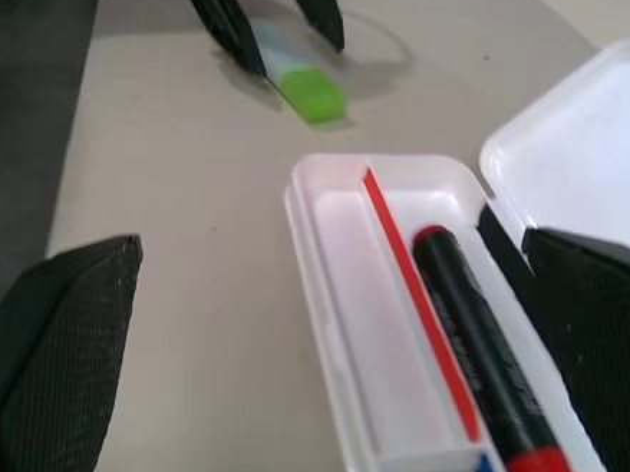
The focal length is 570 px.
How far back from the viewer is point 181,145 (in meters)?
0.29

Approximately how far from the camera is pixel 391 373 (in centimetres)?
20.5

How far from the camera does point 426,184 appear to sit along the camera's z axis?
274mm

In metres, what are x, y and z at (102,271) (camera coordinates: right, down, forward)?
(-0.031, 0.005, 0.080)

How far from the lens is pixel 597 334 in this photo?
0.08m

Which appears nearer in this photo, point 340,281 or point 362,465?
point 362,465

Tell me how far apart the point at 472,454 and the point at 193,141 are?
0.639 feet

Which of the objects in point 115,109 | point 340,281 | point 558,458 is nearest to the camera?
point 558,458

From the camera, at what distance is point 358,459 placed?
0.574 feet

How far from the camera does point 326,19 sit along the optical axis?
34.1 cm

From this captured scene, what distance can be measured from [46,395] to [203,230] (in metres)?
0.18

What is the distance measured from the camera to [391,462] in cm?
17.7

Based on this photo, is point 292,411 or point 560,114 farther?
point 560,114

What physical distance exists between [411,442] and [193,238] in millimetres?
117

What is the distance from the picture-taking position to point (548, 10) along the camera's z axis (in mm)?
508

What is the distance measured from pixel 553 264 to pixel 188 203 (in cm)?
18.8

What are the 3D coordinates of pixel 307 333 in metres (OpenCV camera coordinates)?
(-0.003, 0.036, 0.214)

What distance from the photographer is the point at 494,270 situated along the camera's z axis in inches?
9.81

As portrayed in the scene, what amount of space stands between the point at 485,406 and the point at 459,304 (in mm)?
39

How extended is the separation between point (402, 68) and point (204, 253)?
0.710 feet

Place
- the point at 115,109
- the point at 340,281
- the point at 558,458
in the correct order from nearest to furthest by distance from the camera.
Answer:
1. the point at 558,458
2. the point at 340,281
3. the point at 115,109

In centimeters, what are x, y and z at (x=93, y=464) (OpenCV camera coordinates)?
(-3.0, 3.1, 7.7)

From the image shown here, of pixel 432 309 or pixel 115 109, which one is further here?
pixel 115 109
